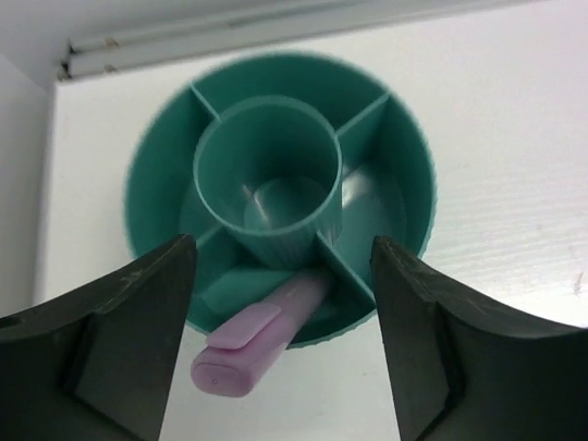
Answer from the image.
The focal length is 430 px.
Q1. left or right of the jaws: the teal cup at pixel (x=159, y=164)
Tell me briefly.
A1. From what I can see, left.

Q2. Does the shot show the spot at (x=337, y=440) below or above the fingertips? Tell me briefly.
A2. The spot at (x=337, y=440) appears below the fingertips in the shot.

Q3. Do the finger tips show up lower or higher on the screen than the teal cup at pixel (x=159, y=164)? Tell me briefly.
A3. The finger tips are lower in the picture.

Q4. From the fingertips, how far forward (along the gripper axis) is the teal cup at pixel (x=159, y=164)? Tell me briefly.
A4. Still 7.4 cm.

